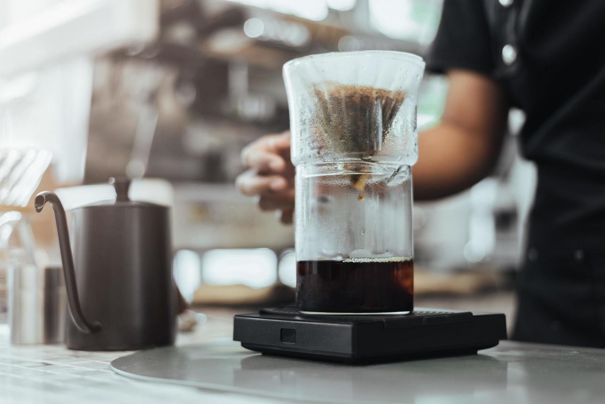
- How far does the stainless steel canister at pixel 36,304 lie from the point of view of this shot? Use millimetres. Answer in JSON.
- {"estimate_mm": 882}
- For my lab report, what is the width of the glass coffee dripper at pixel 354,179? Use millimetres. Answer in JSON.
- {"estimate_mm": 82}
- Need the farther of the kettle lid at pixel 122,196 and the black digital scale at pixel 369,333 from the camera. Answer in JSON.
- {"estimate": "kettle lid"}
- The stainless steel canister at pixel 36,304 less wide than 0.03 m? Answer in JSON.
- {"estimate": false}
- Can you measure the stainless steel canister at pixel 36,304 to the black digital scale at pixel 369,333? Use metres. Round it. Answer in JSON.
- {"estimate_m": 0.35}
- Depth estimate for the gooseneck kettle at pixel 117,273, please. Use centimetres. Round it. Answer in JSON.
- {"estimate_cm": 81}
